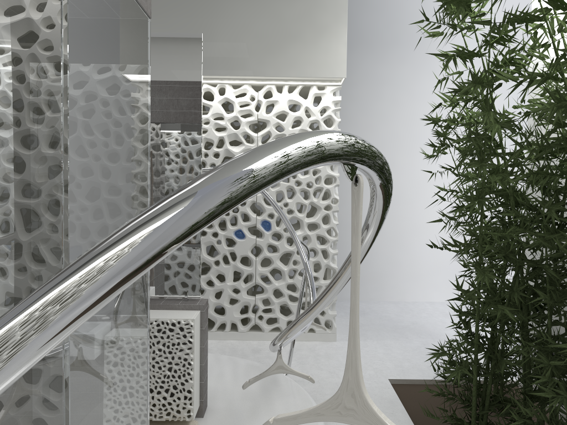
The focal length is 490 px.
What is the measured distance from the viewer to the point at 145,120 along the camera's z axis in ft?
6.48

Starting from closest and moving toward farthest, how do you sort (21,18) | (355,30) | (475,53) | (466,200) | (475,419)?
(21,18) → (466,200) → (475,53) → (475,419) → (355,30)

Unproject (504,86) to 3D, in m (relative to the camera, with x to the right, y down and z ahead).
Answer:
(3.66, -2.10, 8.14)

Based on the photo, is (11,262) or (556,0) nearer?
(11,262)

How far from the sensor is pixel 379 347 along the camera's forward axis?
5815 mm

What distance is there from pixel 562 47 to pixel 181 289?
374 centimetres

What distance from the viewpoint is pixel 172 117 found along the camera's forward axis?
3.66 meters

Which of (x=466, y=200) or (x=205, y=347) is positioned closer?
(x=466, y=200)

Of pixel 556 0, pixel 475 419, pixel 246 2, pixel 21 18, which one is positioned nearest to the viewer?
pixel 21 18

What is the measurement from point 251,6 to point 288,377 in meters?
3.93

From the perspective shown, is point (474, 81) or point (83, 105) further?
point (474, 81)

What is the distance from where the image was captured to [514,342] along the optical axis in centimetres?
291

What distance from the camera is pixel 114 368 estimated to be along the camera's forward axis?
1646 millimetres

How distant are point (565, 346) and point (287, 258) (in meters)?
4.63

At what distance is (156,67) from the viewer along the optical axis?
364 centimetres

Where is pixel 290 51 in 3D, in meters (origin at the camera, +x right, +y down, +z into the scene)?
(0.08, -1.79, 5.46)

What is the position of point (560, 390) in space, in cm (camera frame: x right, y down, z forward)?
(151, 97, 267)

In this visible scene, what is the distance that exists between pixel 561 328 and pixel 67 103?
425 centimetres

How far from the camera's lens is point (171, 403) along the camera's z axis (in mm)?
3364

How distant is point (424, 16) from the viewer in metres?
3.87

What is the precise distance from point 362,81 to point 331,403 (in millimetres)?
7687

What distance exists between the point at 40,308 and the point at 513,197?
3345 mm

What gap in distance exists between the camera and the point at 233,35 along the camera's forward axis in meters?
5.45
